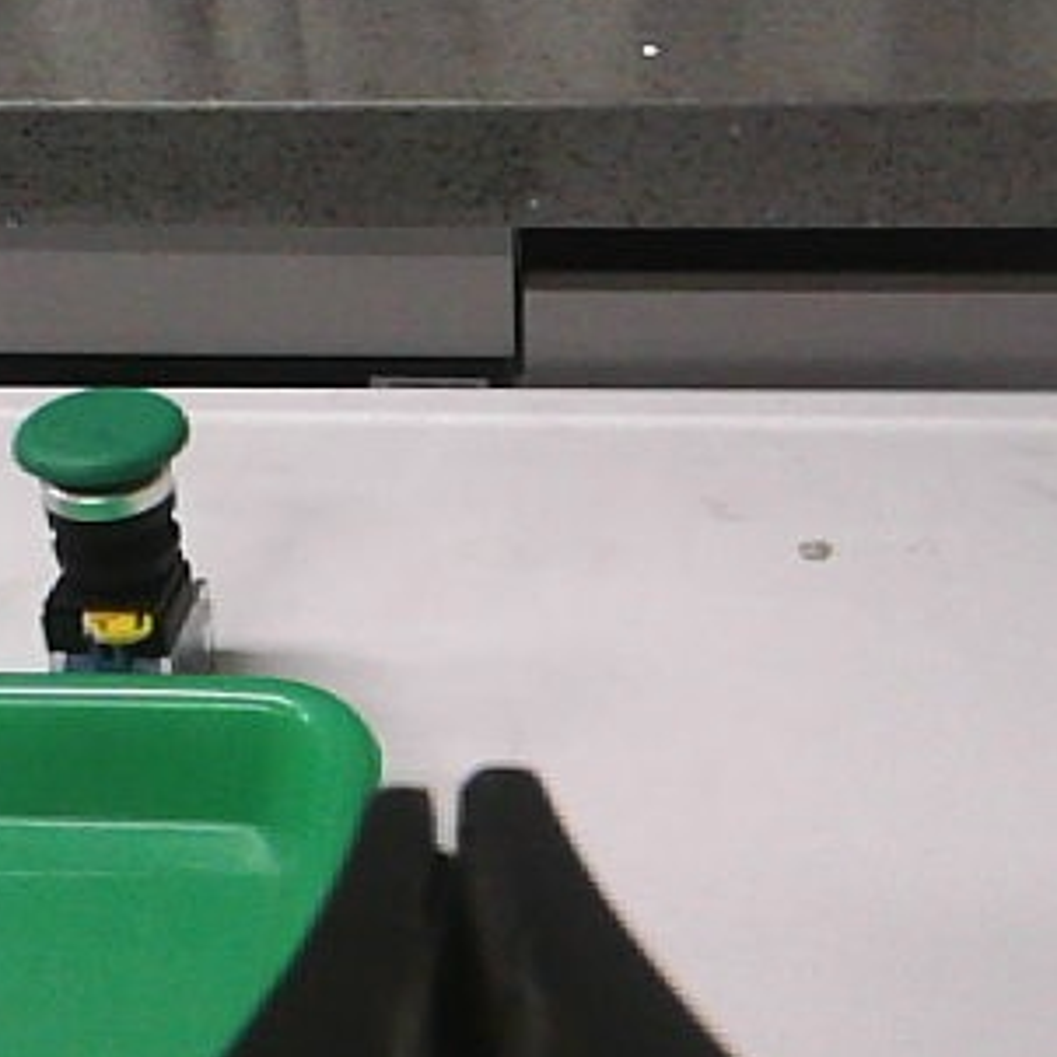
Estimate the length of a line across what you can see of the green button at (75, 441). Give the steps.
Actual span ≈ 3.7 cm
Endpoints: (15, 441), (187, 441)
Span in pixels = 187 - 15 = 172 px
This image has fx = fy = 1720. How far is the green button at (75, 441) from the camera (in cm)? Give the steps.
Depth = focal length × actual span / span in pixels = 1720 × 3.7 / 172 = 37.0 cm
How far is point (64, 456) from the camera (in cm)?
37.0
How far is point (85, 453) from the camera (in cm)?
37.1
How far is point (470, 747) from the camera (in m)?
0.399
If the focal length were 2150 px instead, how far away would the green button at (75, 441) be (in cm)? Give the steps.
Depth = focal length × actual span / span in pixels = 2150 × 3.7 / 172 = 46.2 cm
